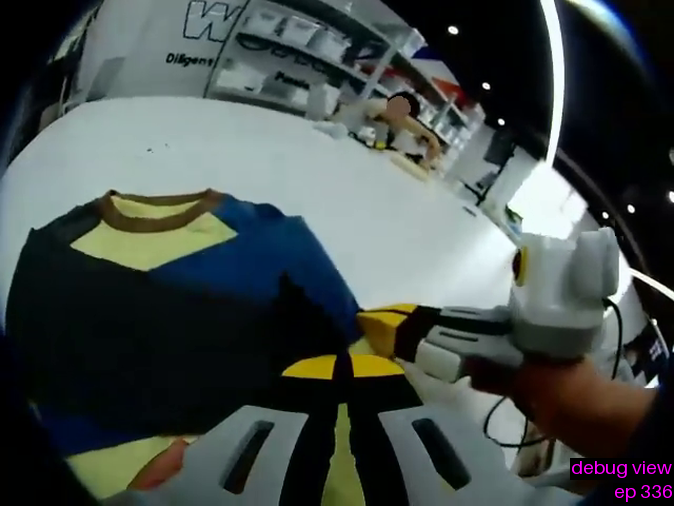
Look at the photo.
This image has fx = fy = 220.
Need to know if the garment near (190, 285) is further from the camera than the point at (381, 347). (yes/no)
no
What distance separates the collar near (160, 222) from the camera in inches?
6.0
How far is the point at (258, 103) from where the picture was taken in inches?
74.6
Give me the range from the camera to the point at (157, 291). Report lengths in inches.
4.5
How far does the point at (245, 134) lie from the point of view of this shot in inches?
16.5
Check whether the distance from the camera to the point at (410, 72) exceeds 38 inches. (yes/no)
yes
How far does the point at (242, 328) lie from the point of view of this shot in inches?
5.2
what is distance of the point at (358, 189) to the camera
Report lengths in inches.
17.3
